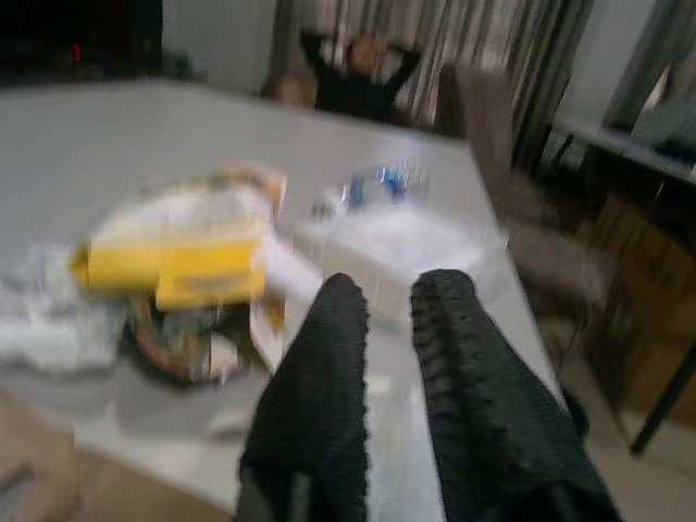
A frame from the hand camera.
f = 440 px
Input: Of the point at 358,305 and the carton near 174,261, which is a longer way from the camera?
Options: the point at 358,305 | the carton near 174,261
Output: the carton near 174,261
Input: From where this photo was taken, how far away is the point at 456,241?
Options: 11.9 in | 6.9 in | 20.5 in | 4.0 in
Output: 11.9 in
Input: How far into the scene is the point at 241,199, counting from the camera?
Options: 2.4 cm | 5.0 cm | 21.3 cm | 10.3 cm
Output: 21.3 cm
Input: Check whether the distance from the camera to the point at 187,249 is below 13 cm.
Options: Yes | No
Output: No
